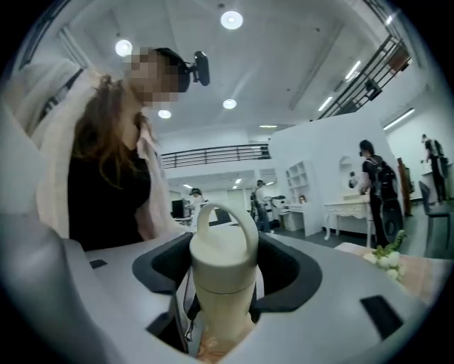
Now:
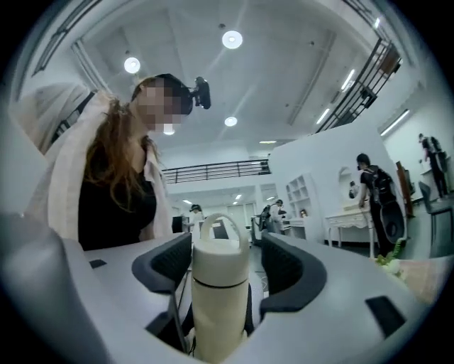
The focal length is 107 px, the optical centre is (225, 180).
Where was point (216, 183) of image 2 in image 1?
[215, 167]
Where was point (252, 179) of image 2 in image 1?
[251, 164]
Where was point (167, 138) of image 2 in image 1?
[164, 122]
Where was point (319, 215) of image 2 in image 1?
[318, 202]
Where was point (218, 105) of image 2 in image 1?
[216, 87]
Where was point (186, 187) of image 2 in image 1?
[186, 171]
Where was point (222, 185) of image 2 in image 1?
[221, 170]
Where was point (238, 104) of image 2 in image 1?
[237, 86]
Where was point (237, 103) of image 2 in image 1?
[236, 85]
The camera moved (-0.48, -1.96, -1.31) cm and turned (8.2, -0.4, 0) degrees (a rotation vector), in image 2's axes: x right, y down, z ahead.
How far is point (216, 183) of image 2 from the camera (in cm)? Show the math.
Same point in image 1: (215, 167)
Lens distortion: small
With the camera's turn undone = (215, 167) rotated by (-8.2, 0.4, 0) degrees = (216, 182)
Disparity in y = 182 − 183 = -1 px, too small to triangulate
Depth ≈ 455.3 cm
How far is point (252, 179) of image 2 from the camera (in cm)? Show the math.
Same point in image 1: (251, 164)
Lens distortion: small
With the camera's turn undone = (251, 164) rotated by (-8.2, 0.4, 0) degrees = (252, 179)
Disparity in x = 252 − 252 = 0 px, too small to triangulate
Depth ≈ 463.6 cm
